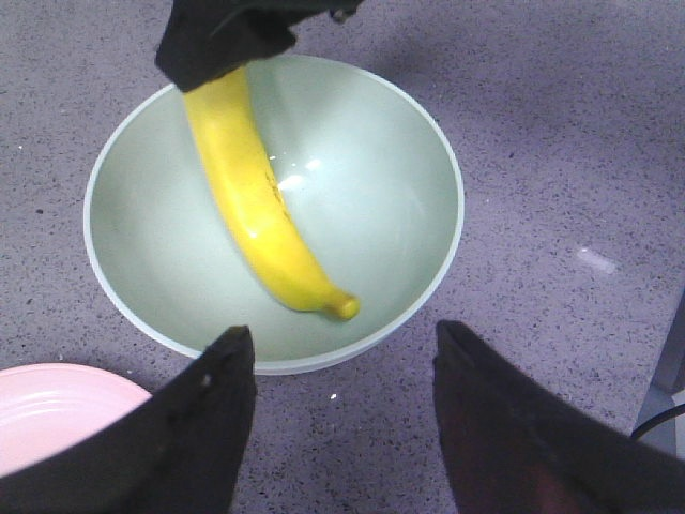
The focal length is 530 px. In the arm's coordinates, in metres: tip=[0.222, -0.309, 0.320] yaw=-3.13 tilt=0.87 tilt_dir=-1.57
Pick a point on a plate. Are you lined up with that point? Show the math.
Plate: at (54, 404)
Spot straight below the gripper: (321, 476)
Gap right in the image ≈ -0.149 m
Gap up in the image ≈ 0.033 m
Image right, in the arm's axes = (cos(yaw), sin(yaw)) = (cos(-3.13), sin(-3.13)) = (-1.000, -0.012)
Image up, in the arm's axes = (-sin(yaw), cos(yaw)) = (0.012, -1.000)
Move = gap right × image right + gap up × image up = -0.149 × (-1.000, -0.012) + 0.033 × (0.012, -1.000) = (0.149, -0.031) m
New position = tip + move = (0.222, -0.309) + (0.149, -0.031) = (0.371, -0.340) m
Length of the move = √(0.149² + (-0.031)²) = 0.152 m
Lined up (within 0.02 m)? 0.152 ≥ 0.02, so no
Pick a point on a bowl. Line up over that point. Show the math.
Bowl: at (367, 170)
Spot straight below the gripper: (321, 476)
Gap right in the image ≈ 0.023 m
Gap up in the image ≈ 0.185 m
Image right, in the arm's axes = (cos(yaw), sin(yaw)) = (cos(-3.13), sin(-3.13)) = (-1.000, -0.012)
Image up, in the arm's axes = (-sin(yaw), cos(yaw)) = (0.012, -1.000)
Move = gap right × image right + gap up × image up = 0.023 × (-1.000, -0.012) + 0.185 × (0.012, -1.000) = (-0.021, -0.185) m
New position = tip + move = (0.222, -0.309) + (-0.021, -0.185) = (0.201, -0.494) m
Length of the move = √((-0.021)² + (-0.185)²) = 0.186 m
Lined up already (within 0.02 m)? 0.186 ≥ 0.02, so no
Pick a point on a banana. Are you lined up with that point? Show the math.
Banana: at (239, 171)
Spot straight below the gripper: (321, 476)
Gap right in the image ≈ -0.054 m
Gap up in the image ≈ 0.151 m
Image right, in the arm's axes = (cos(yaw), sin(yaw)) = (cos(-3.13), sin(-3.13)) = (-1.000, -0.012)
Image up, in the arm's axes = (-sin(yaw), cos(yaw)) = (0.012, -1.000)
Move = gap right × image right + gap up × image up = -0.054 × (-1.000, -0.012) + 0.151 × (0.012, -1.000) = (0.056, -0.150) m
New position = tip + move = (0.222, -0.309) + (0.056, -0.150) = (0.278, -0.459) m
Length of the move = √(0.056² + (-0.150)²) = 0.160 m
Lined up (within 0.02 m)? 0.160 ≥ 0.02, so no
